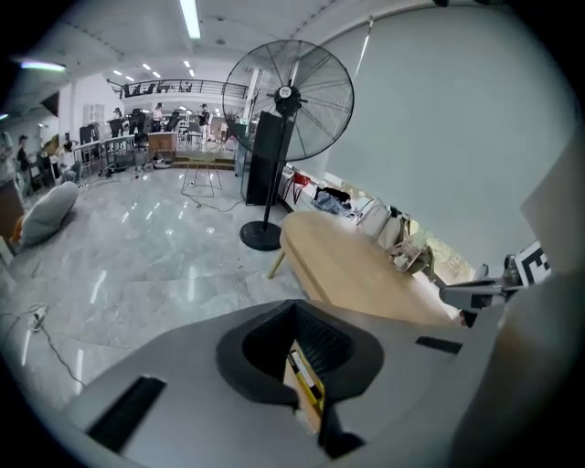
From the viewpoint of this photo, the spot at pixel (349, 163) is 105.0 cm away.
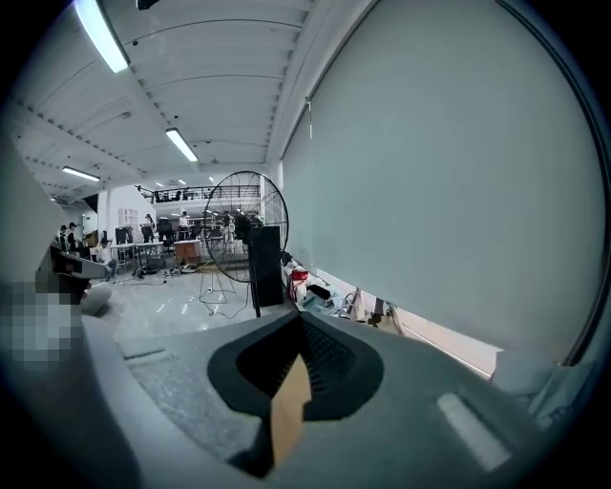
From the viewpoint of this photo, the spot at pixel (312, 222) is 146.3 cm away.
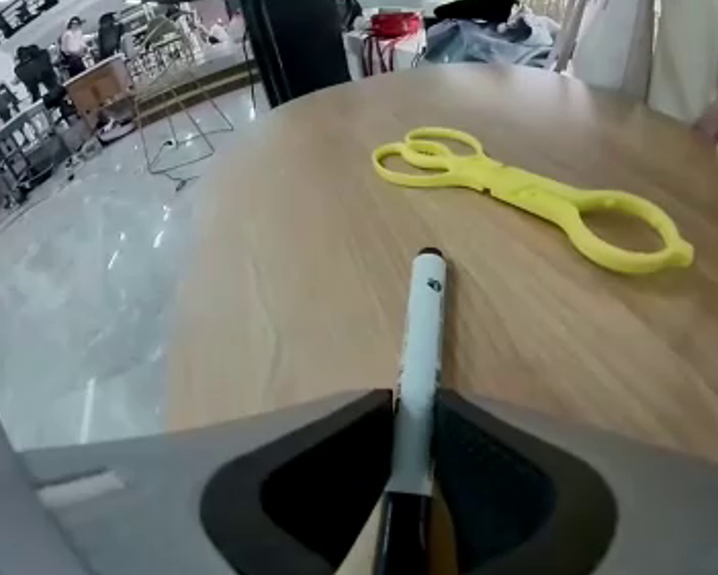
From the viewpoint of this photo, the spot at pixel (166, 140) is 196.6 cm away.
